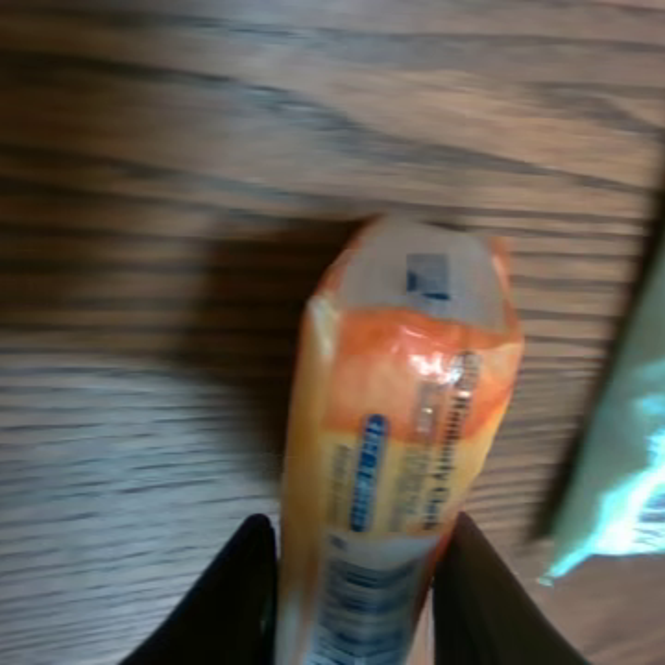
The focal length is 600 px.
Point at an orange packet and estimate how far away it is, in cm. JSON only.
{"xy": [392, 407], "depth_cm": 6.6}
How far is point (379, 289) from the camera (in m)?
0.070
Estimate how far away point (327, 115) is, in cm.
10.0
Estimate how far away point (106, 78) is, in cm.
8.7
